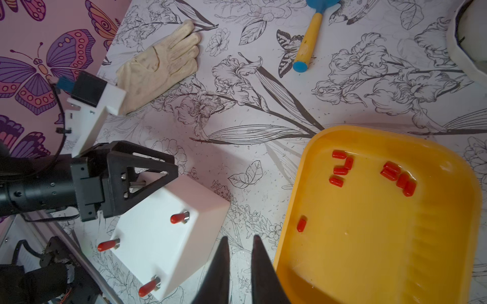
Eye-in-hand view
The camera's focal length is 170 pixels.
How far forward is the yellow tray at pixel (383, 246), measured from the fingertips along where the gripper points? about 8.8 centimetres
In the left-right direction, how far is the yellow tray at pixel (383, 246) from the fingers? right 19.0 centimetres
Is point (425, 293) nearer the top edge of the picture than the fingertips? no
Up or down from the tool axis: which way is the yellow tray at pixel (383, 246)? down
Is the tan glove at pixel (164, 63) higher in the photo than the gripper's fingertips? yes
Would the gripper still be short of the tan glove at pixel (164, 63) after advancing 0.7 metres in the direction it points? no
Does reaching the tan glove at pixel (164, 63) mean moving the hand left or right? left
